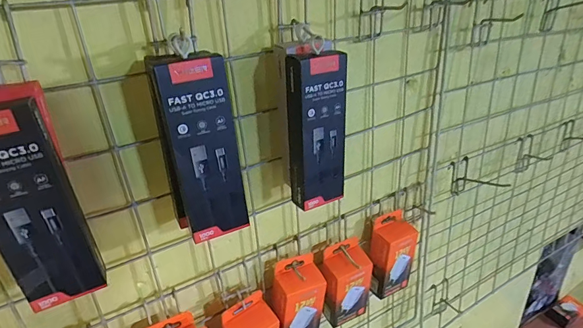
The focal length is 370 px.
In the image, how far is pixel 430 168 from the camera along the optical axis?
555mm

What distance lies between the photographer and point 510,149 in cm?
65.5

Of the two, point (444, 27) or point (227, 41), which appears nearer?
point (227, 41)

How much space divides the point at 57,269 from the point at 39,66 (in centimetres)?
15.2

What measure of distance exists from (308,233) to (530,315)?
3.240ft

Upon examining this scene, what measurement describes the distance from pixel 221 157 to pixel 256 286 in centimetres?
23.4

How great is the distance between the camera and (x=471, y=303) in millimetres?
761

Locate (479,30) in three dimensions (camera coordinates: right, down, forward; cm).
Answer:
(24.8, -17.6, 49.0)

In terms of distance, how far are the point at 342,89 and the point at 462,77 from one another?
26.8 centimetres

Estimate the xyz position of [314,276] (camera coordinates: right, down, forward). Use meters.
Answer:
(0.028, 0.137, 0.453)

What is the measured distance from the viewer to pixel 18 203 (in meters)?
0.242

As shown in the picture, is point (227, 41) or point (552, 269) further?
point (552, 269)

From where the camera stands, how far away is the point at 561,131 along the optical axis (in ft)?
2.363

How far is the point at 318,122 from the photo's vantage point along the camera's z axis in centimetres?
34.6

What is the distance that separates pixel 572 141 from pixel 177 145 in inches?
30.35

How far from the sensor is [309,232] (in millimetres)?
492

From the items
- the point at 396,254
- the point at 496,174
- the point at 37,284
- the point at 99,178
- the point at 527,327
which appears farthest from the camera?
the point at 527,327

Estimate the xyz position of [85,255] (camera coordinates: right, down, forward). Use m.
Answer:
(-0.153, 0.068, 0.276)

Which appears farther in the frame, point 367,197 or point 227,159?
point 367,197

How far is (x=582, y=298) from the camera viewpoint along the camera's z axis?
1.540 m

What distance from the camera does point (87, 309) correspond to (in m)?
0.371

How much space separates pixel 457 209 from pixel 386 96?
0.336 metres

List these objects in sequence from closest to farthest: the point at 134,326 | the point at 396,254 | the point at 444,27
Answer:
1. the point at 134,326
2. the point at 444,27
3. the point at 396,254
